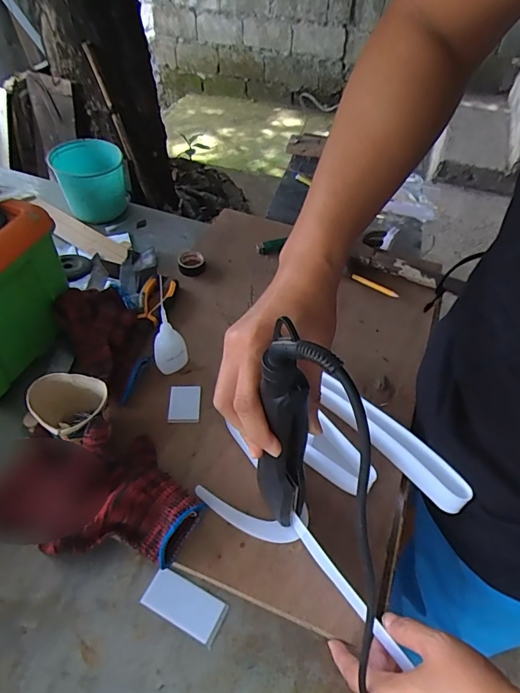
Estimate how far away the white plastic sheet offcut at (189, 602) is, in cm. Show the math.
Opposite edges: (150, 583), (219, 627)
Actual size across the view ≈ 8.2 cm
Size in pixels = √((219 - 150)² + (627 - 583)²) = 82 px
Focal length ≈ 440 px
Distance = focal length × actual size / size in pixels = 440 × 8.2 / 82 = 44.0 cm
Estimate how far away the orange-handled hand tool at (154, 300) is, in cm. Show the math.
Opposite edges: (165, 276), (140, 319)
Actual size across the view ≈ 7.6 cm
Size in pixels = √((165 - 140)² + (319 - 276)²) = 50 px
Distance = focal length × actual size / size in pixels = 440 × 7.6 / 50 = 66.9 cm
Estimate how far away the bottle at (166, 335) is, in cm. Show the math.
Opposite edges: (159, 275), (173, 373)
Actual size across the view ≈ 12.7 cm
Size in pixels = √((173 - 159)² + (373 - 275)²) = 99 px
Distance = focal length × actual size / size in pixels = 440 × 12.7 / 99 = 56.4 cm
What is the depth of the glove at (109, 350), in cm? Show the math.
Opposite edges: (56, 299), (130, 373)
Actual size across the view ≈ 14.5 cm
Size in pixels = √((130 - 56)² + (373 - 299)²) = 105 px
Distance = focal length × actual size / size in pixels = 440 × 14.5 / 105 = 60.8 cm
